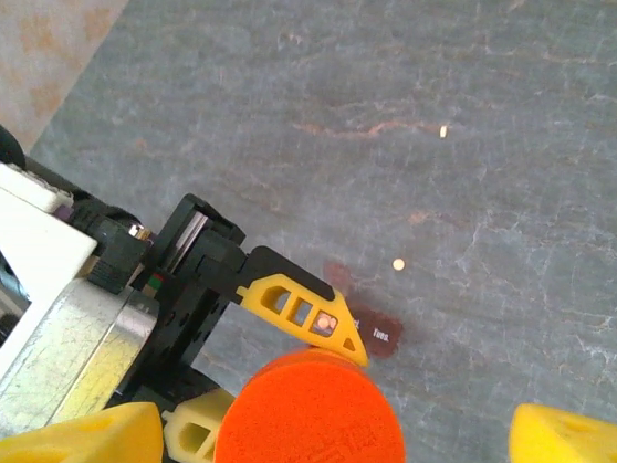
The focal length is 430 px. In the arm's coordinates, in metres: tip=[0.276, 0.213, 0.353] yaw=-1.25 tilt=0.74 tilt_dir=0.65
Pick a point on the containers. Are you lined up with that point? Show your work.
Containers: at (311, 451)
Where the gripper would land if it went straight down: (358, 414)
Error right in the picture ≈ -0.011 m
Error up in the picture ≈ -0.009 m
Picture right, in the arm's axes = (cos(yaw), sin(yaw)) = (cos(-1.25), sin(-1.25)) = (0.315, -0.949)
Picture up, in the arm's axes = (-sin(yaw), cos(yaw)) = (0.949, 0.315)
Move = error right · picture right + error up · picture up = -0.011 · (0.315, -0.949) + (-0.009) · (0.949, 0.315) = (-0.012, 0.008) m
Goal = tip + move = (0.276, 0.213) + (-0.012, 0.008) = (0.264, 0.221) m
Length of the move = √((-0.012)² + 0.008²) = 0.014 m
Lined up (within 0.02 m)? 0.014 < 0.02, so yes
